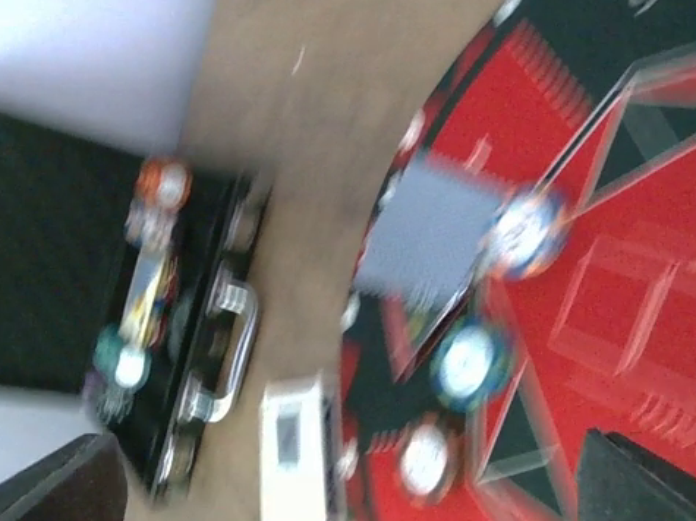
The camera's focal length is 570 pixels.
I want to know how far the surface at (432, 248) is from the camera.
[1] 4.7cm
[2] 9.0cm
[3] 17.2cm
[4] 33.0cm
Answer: 4
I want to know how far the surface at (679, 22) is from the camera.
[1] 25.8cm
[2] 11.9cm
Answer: 1
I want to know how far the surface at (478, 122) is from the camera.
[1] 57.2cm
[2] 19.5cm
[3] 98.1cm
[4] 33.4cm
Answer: 4
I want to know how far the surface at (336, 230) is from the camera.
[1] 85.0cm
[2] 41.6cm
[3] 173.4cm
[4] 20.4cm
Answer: 2
